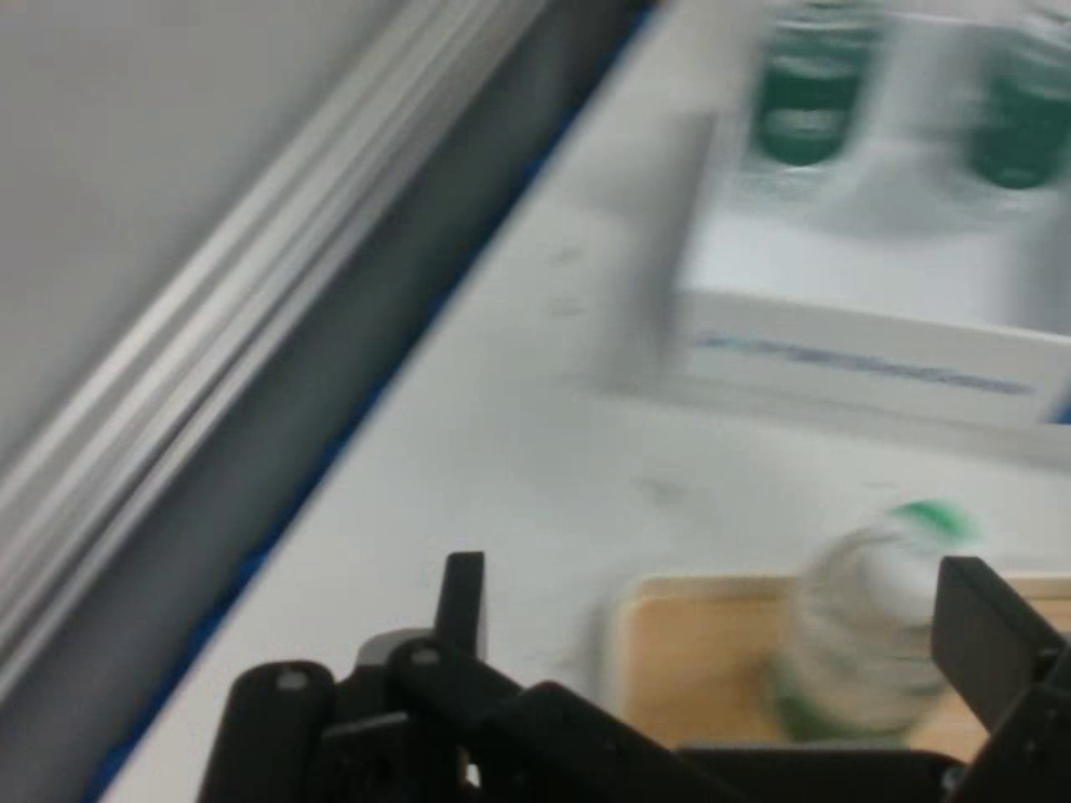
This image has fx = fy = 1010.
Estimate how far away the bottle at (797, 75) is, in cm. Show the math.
Physical size: about 5.2 cm
Edge pixels: (761, 68), (860, 88)
Size in pixels = sqrt((860 - 761)^2 + (88 - 68)^2) = 101 px
Depth = focal length * physical size / size in pixels = 1010 * 5.2 / 101 = 52.0 cm
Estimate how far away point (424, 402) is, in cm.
51.5
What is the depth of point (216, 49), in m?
0.558
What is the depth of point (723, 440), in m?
0.488
